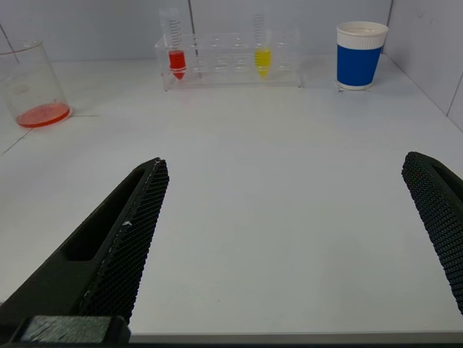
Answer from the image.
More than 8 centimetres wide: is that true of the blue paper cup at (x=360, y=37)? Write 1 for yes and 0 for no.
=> 0
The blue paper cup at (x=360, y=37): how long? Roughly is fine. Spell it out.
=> Eleven centimetres
